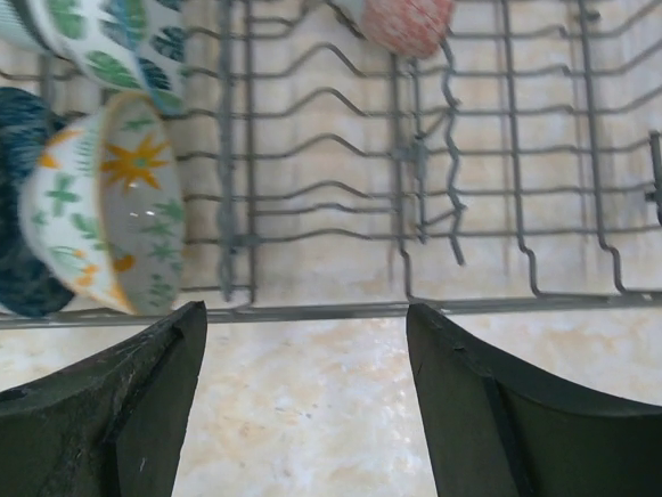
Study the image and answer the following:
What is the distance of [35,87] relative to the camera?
29.8 cm

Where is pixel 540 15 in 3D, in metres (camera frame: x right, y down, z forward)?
(0.156, -0.174, 0.335)

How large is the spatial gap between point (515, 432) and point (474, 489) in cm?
2.5

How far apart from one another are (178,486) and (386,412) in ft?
0.478

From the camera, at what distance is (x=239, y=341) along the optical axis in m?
0.298

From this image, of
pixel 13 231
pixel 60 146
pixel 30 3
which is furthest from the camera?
pixel 13 231

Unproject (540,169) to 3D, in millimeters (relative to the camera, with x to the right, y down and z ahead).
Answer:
(152, -57, 326)

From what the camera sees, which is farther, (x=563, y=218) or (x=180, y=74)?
(x=563, y=218)

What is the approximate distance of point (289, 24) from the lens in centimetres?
31.8

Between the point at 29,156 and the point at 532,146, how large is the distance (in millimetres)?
333

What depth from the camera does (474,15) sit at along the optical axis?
330 mm

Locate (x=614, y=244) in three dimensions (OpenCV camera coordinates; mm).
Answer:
(205, -3, 326)

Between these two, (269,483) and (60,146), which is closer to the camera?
(60,146)

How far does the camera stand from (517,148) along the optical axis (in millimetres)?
325

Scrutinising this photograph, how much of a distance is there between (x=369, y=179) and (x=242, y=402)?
17.5 cm

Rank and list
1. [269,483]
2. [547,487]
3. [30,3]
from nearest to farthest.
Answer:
1. [547,487]
2. [30,3]
3. [269,483]

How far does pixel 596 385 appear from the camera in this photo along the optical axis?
317 mm

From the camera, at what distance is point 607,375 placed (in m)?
0.318

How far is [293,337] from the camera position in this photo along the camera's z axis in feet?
0.988

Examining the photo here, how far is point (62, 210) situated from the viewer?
183 mm

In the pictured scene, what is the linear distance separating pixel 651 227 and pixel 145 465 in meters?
0.367

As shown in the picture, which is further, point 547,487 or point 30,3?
point 30,3

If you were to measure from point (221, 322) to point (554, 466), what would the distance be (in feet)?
0.848
